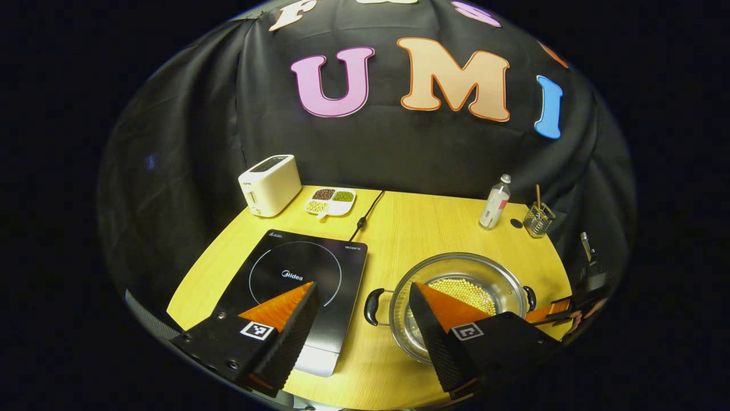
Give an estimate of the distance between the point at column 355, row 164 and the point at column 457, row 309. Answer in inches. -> 23.3 in
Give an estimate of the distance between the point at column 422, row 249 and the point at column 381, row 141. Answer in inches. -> 15.3 in
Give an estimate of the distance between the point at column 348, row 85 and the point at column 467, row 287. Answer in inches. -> 26.6 in
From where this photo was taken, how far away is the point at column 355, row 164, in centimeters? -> 61.8 cm
